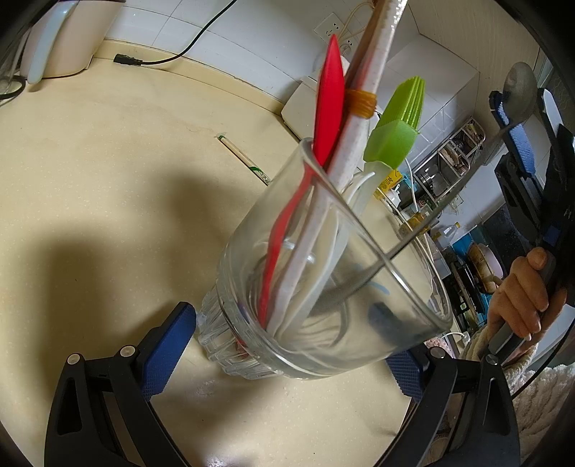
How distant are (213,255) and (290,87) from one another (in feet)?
2.03

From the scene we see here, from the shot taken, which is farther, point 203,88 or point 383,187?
point 383,187

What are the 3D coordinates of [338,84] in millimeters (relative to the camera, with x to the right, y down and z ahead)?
(14, -38, 42)

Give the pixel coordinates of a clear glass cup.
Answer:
(359, 341)

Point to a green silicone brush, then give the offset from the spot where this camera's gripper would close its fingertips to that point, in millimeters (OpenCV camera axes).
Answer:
(399, 122), offset (47, -82, -62)

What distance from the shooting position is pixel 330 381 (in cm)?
14.8

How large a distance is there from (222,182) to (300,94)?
0.43 m

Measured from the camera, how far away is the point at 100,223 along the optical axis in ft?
0.35

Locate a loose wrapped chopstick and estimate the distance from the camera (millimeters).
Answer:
[244, 158], 283 millimeters

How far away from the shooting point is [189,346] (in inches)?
4.16

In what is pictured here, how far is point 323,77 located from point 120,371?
4.18 inches

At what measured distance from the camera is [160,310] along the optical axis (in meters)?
0.11

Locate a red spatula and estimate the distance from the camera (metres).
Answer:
[329,101], 0.044 metres

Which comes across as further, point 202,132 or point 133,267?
point 202,132

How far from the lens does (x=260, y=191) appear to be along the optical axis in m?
0.26

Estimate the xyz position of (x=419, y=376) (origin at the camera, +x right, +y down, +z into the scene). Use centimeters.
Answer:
(5.1, 4.9, 5.9)

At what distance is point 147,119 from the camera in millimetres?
199

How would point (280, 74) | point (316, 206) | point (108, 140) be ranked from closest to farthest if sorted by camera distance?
point (316, 206), point (108, 140), point (280, 74)

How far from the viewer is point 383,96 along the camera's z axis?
1.951 feet

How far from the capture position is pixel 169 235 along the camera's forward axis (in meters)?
0.14

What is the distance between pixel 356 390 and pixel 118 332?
18.8 cm
